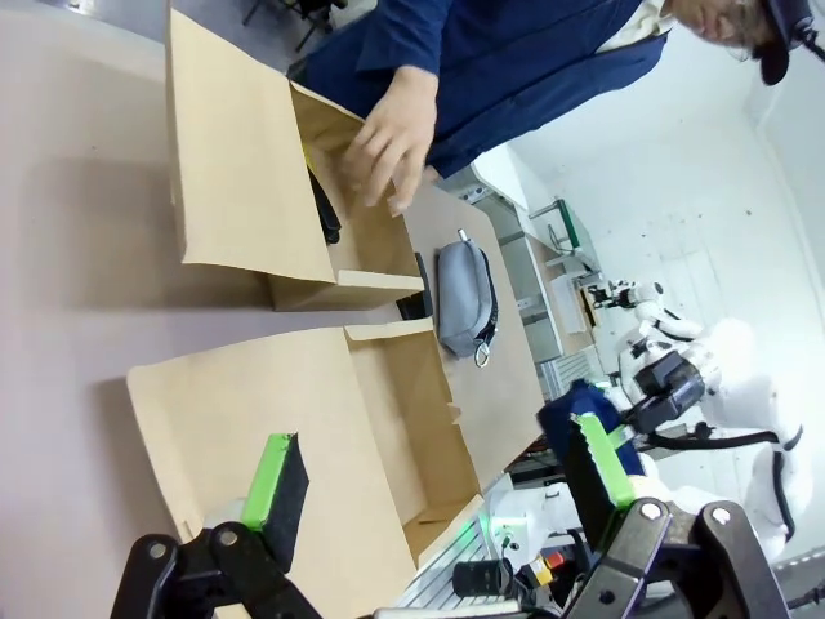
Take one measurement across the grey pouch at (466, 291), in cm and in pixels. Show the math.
Physical size ≈ 22.2 cm
Opposite edges: (466, 235), (468, 356)
Size in the image = √((468 − 466)² + (356 − 235)²) = 121 px
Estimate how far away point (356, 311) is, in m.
0.595
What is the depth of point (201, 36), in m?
0.314
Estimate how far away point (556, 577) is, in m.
1.087
